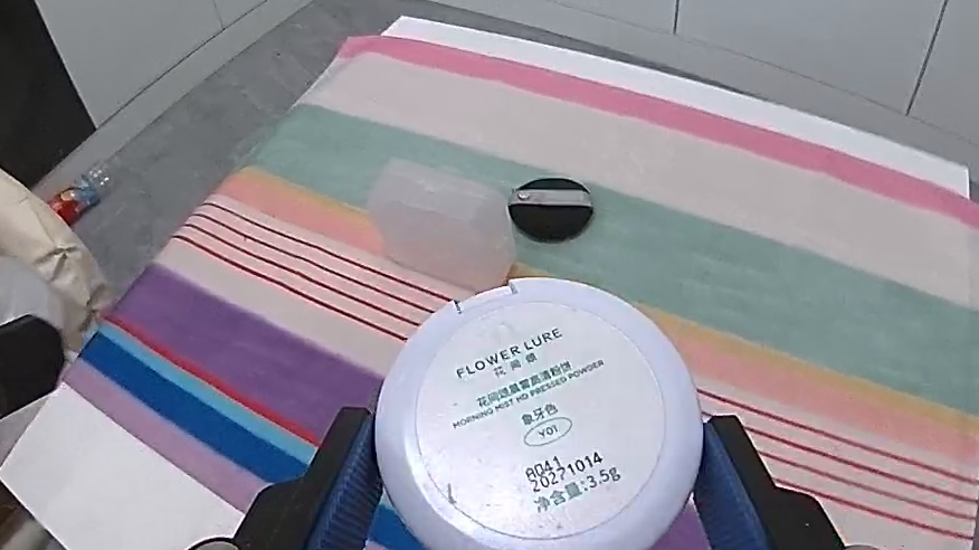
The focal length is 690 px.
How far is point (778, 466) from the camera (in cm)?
34.5
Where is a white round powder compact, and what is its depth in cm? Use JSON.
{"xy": [538, 424], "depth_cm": 11.1}
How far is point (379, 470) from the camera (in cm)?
11.9
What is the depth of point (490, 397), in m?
0.114
